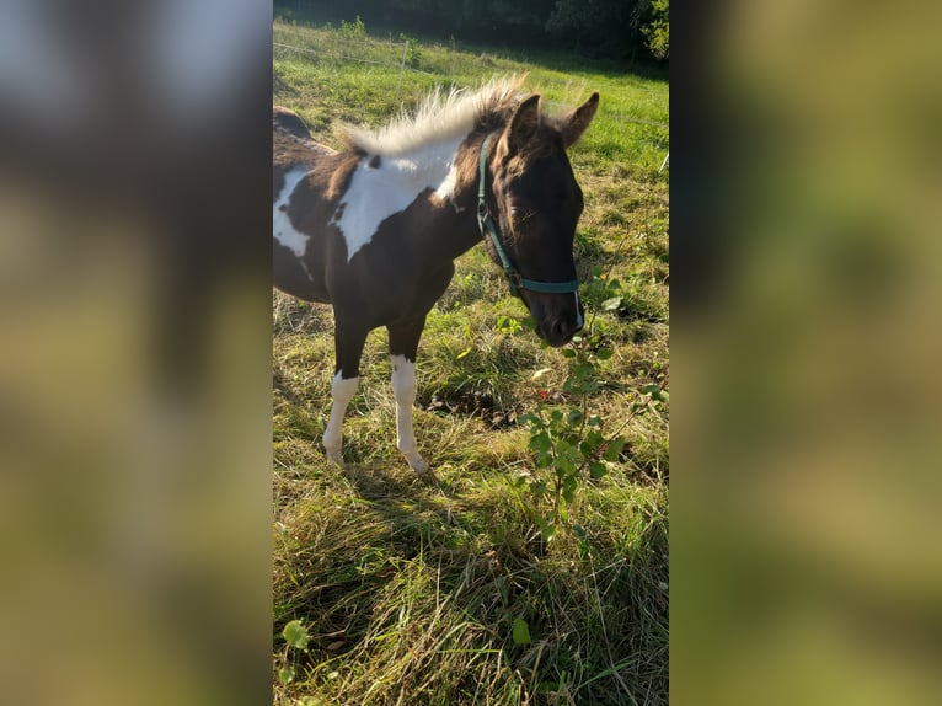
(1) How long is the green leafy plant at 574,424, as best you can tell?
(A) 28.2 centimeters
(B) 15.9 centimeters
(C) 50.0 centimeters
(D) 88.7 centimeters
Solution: (C)
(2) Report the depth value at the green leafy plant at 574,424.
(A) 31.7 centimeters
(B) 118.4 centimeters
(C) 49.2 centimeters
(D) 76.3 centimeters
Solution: (B)
